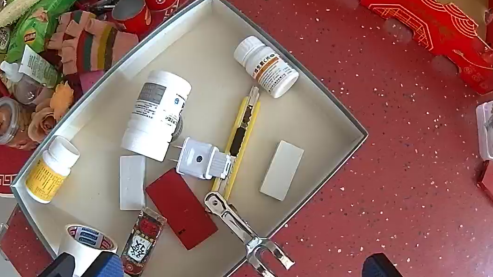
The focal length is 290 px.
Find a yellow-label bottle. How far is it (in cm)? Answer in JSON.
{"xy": [50, 170], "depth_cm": 22.9}
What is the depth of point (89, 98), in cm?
24.3
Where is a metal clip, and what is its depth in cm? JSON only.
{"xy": [248, 234], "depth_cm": 21.5}
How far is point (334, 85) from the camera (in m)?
0.277
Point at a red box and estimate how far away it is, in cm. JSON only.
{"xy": [182, 209], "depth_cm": 24.7}
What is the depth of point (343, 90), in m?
0.276
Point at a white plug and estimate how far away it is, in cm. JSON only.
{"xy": [202, 158], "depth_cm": 24.1}
